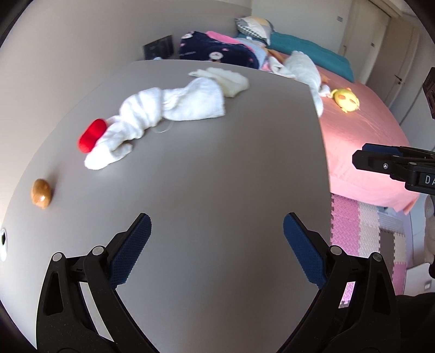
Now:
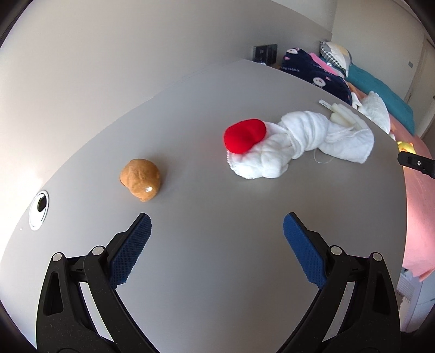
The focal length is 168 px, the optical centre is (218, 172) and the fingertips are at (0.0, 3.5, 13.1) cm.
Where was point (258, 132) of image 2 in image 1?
[97, 130]
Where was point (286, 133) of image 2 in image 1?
[120, 120]
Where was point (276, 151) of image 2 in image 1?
[107, 139]
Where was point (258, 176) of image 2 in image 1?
[106, 164]
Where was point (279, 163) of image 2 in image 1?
[107, 149]
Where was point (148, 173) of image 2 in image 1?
[39, 187]
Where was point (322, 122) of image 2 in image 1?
[151, 94]
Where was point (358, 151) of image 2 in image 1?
[210, 104]
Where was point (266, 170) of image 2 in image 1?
[102, 157]
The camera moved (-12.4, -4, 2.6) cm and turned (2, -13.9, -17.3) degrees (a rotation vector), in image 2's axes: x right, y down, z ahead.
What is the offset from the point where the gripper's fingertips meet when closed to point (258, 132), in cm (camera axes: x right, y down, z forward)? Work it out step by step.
Same point in image 1: (97, 130)
Lens distortion: too large to triangulate
Depth ≈ 16.4 cm
Right of the camera ≈ 4.1 cm
Down from the camera ≈ -4.1 cm
From the fingertips = (right, down, depth) − fingertips = (4.1, -4.1, 16.4) − (0.0, 3.5, 13.1) = (4.1, -7.6, 3.3) cm
Would the fingertips close on that exact spot? no
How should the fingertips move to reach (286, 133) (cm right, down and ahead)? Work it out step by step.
Same point in image 1: (120, 120)
Lens distortion: too large to triangulate
Depth ≈ 16.8 cm
Right of the camera ≈ 7.4 cm
Down from the camera ≈ -4.3 cm
From the fingertips = (right, down, depth) − fingertips = (7.4, -4.3, 16.8) − (0.0, 3.5, 13.1) = (7.4, -7.8, 3.7) cm
Would the fingertips close on that exact spot? no
